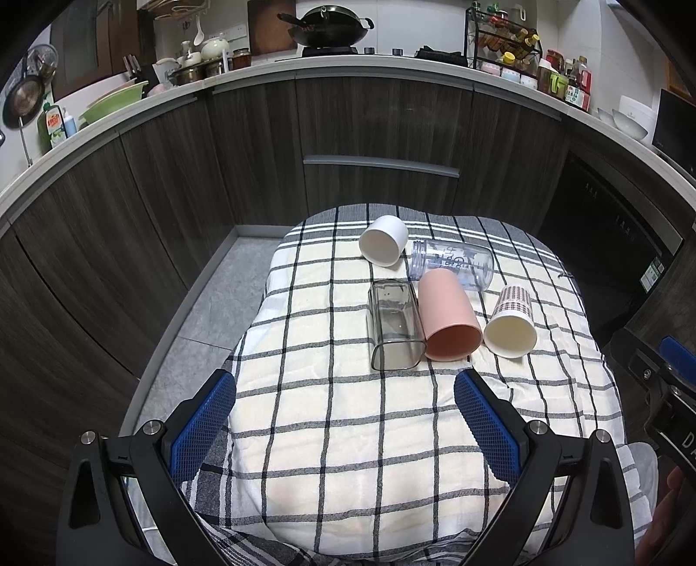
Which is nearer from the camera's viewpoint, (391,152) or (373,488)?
(373,488)

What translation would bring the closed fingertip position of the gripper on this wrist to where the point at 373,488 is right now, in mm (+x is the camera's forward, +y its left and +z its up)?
(87, -29, -159)

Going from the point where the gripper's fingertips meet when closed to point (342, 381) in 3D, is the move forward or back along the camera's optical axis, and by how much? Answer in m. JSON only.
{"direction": "forward", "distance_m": 0.172}

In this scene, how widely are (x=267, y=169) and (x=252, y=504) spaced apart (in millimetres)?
1094

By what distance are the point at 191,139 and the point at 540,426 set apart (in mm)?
1132

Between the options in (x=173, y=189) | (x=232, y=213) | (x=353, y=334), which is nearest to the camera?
(x=353, y=334)

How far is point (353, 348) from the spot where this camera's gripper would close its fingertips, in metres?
0.20

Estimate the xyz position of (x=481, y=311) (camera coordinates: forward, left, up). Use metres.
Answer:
(0.369, -0.207, -0.024)

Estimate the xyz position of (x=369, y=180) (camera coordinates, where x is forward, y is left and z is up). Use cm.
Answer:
(95.8, -9.5, 44.1)

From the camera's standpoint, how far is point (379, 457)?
24.0 centimetres

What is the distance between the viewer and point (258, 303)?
3.369 ft

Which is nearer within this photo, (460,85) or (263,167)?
(460,85)

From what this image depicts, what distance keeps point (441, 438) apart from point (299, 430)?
155 mm

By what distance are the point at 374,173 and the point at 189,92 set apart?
2.571 ft

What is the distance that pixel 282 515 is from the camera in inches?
7.69

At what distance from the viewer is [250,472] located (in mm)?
225

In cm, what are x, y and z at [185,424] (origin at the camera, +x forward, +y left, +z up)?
(6.6, 5.0, -4.0)

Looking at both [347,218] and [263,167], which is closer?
[347,218]

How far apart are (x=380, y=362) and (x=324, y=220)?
0.33 metres

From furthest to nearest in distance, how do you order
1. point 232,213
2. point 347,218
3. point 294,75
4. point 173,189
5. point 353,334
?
point 232,213 > point 173,189 > point 294,75 > point 347,218 > point 353,334

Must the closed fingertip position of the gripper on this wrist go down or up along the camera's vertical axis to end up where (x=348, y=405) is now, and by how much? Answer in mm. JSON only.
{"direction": "down", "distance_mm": 88}

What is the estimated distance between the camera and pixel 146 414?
0.69 meters

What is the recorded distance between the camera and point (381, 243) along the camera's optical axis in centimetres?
40.1

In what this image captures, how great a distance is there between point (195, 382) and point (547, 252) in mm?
1099

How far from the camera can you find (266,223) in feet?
3.92

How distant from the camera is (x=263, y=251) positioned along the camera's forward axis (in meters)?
1.23

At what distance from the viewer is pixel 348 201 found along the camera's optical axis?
1045mm
